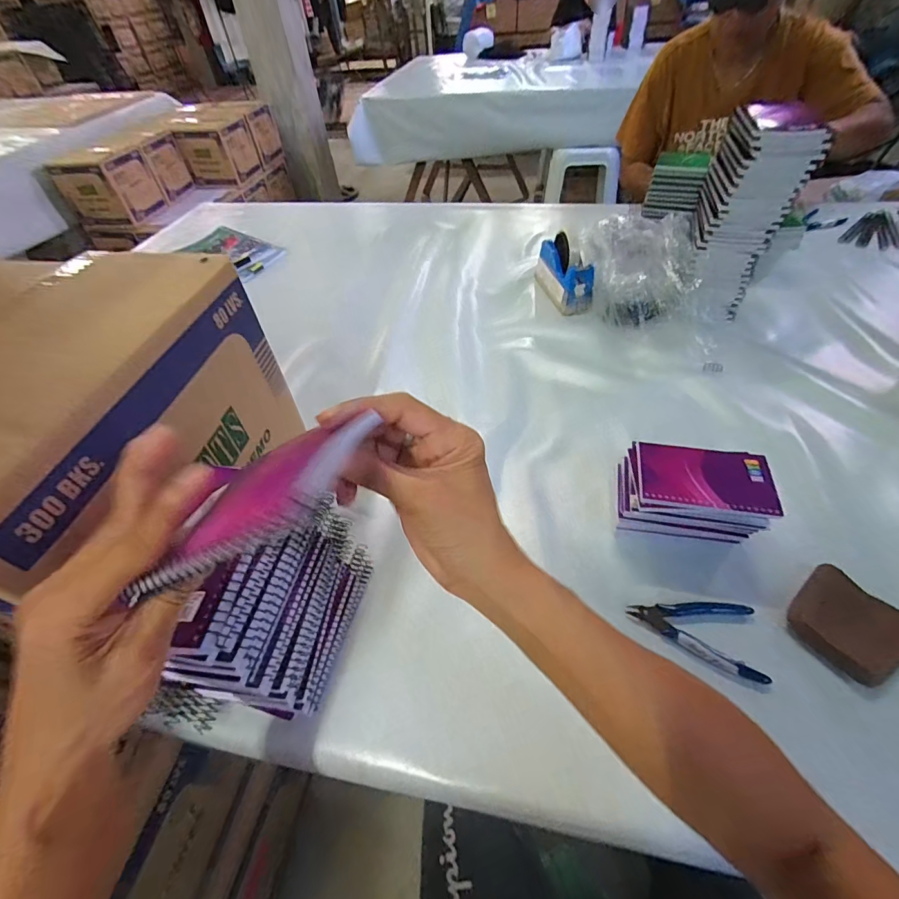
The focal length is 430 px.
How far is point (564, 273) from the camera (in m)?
0.790
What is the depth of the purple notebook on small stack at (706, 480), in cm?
45.4
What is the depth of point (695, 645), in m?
0.416
